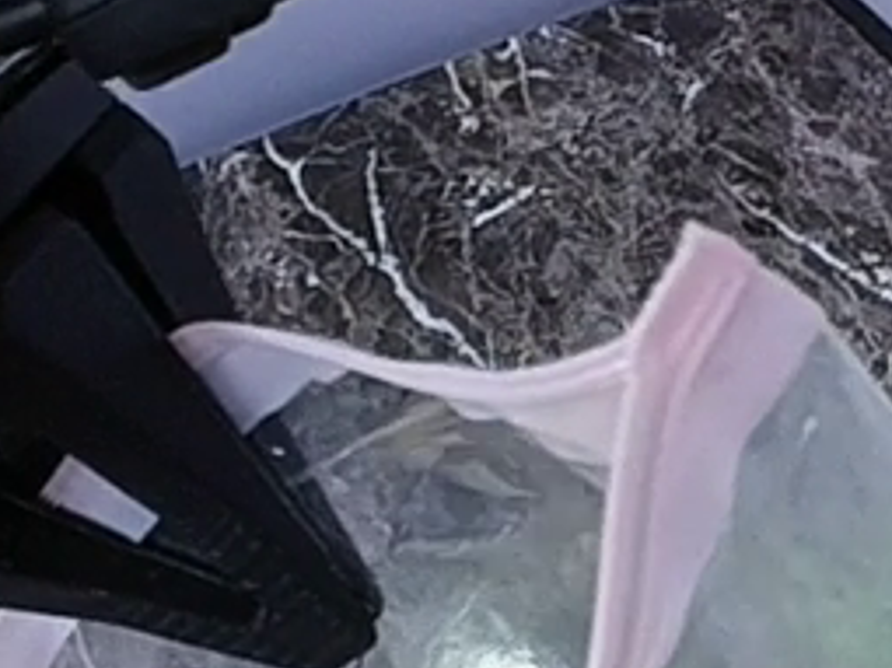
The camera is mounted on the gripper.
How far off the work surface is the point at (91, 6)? 0.396 metres
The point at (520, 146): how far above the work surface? 0.000 metres
